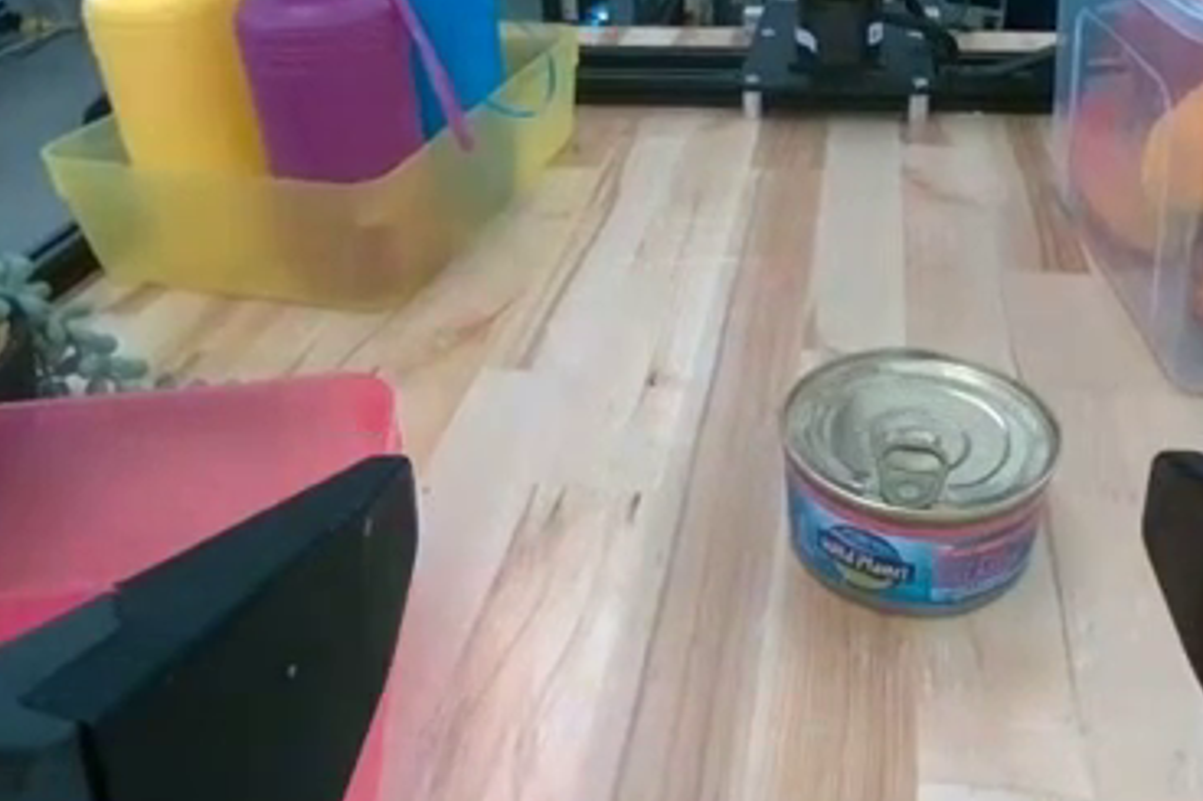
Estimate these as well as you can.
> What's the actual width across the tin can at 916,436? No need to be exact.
8 cm
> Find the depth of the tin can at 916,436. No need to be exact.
33 cm
